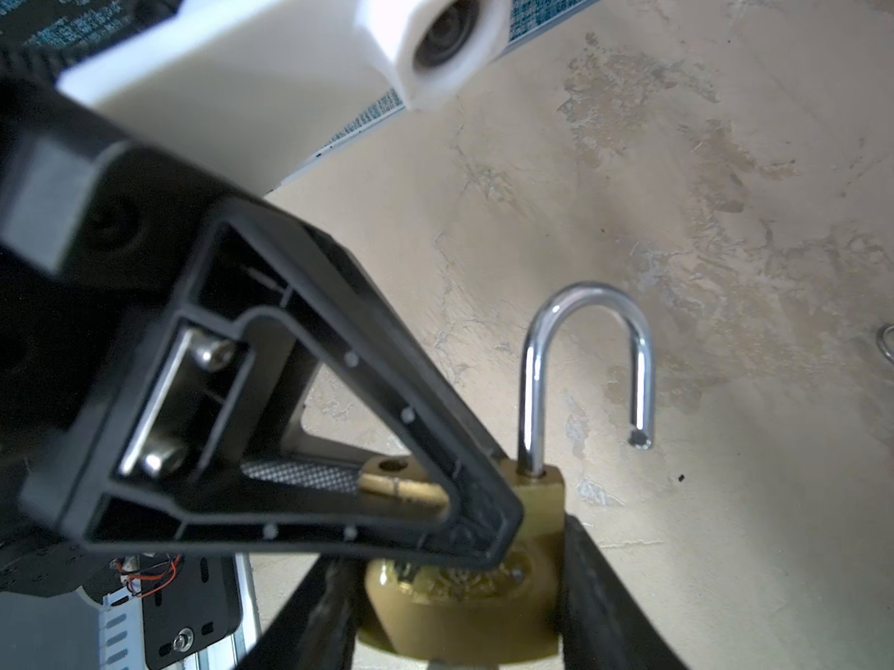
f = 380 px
Question: Along the viewing direction, how far away is the brass padlock seen at (468, 609)? A rough figure will do. Tell me briefly.
Answer: 0.08 meters or so.

